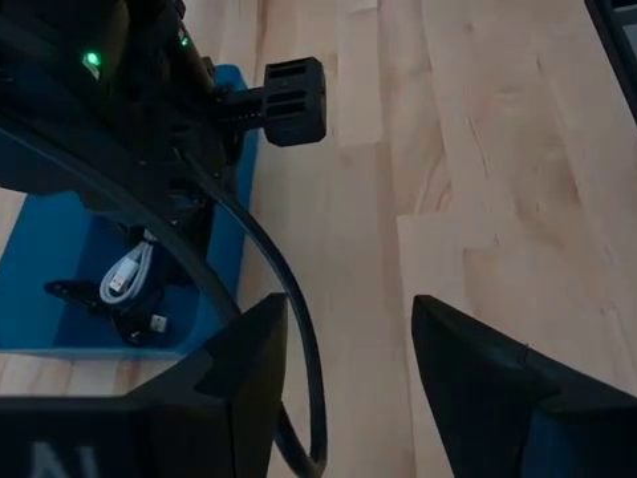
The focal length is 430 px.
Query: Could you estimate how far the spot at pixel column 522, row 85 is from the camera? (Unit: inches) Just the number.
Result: 16
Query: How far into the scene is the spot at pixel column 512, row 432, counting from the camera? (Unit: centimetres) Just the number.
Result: 6
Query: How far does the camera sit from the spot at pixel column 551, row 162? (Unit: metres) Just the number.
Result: 0.35
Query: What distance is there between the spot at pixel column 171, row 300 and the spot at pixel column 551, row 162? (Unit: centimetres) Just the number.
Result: 34
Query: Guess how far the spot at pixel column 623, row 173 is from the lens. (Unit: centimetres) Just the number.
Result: 34
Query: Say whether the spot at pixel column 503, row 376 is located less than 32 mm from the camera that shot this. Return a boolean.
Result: False
